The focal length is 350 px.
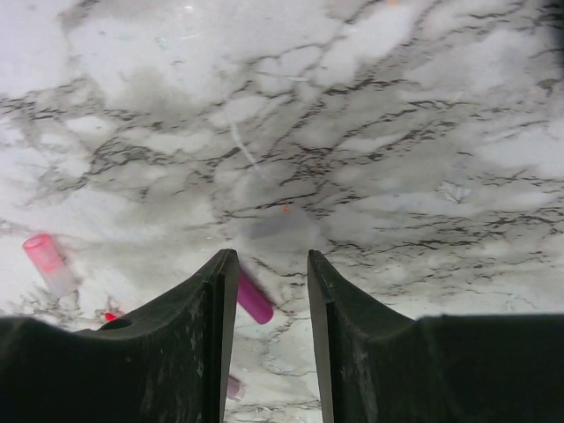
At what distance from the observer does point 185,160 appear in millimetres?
145

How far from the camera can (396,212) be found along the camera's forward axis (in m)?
0.14

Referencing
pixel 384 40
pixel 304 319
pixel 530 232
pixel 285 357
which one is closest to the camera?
pixel 384 40

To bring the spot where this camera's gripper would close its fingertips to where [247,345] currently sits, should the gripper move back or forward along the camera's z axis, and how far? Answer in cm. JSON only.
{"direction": "forward", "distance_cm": 6.4}

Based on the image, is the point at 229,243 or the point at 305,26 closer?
the point at 305,26

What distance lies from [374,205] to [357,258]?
0.095 feet

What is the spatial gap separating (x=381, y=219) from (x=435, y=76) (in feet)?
0.19

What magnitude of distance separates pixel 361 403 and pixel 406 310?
0.395 feet

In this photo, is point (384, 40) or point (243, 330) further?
point (243, 330)

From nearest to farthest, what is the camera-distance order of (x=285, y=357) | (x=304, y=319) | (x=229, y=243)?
1. (x=229, y=243)
2. (x=304, y=319)
3. (x=285, y=357)

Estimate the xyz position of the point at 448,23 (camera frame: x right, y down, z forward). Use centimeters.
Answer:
(4.8, -5.5, 9.9)

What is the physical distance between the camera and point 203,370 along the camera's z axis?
88 millimetres

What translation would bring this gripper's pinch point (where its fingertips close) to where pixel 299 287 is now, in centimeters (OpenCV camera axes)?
(1.3, 1.8, 2.5)

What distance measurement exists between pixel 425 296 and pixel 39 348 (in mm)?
156

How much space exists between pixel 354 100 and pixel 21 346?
0.361 feet

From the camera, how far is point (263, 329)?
199 mm

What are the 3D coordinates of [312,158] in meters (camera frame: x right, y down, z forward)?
(0.011, -0.021, 0.132)

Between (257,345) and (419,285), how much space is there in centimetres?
10.5

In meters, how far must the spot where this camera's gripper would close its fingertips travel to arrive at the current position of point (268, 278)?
0.03

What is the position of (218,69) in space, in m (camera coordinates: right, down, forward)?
(-0.023, -0.051, 0.121)

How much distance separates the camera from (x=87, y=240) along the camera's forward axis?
188 millimetres

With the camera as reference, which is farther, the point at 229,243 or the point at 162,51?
the point at 229,243

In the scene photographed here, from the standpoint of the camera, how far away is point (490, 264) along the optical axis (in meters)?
0.14

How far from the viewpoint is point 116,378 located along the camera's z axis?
51 mm

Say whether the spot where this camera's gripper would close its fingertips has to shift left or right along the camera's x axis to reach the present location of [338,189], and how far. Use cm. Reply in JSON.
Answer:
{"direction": "right", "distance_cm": 2.7}

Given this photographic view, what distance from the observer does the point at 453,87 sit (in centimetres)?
10.8

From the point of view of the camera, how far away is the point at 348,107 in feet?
0.39
